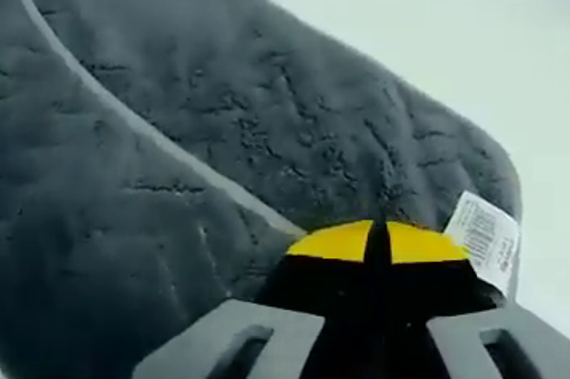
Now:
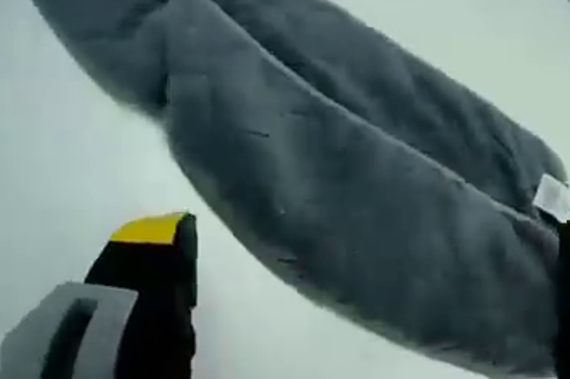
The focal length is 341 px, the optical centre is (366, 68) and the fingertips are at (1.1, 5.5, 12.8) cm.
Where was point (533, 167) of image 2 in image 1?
[449, 187]
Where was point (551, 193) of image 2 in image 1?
[478, 230]
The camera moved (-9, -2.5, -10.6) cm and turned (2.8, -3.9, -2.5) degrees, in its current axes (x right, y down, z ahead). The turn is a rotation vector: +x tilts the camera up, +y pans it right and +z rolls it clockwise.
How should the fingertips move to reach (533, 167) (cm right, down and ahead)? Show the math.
Same point in image 1: (449, 187)
Lens distortion: too large to triangulate
Estimated depth ≈ 24.8 cm
Right of the camera ≈ 13.8 cm
Down from the camera ≈ 8.2 cm
Offset = (right, down, depth) − fingertips = (13.8, 8.2, 24.8) − (1.1, 5.5, 12.8) = (12.7, 2.7, 12.0) cm
Between the fingers? no
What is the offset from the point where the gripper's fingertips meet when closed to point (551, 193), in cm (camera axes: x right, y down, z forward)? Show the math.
Same point in image 1: (478, 230)
Lens distortion: too large to triangulate
Estimated depth ≈ 23.4 cm
Right of the camera ≈ 15.1 cm
Down from the camera ≈ 10.2 cm
Offset = (right, down, depth) − fingertips = (15.1, 10.2, 23.4) − (1.1, 5.5, 12.8) = (14.0, 4.7, 10.6) cm
Between the fingers? no
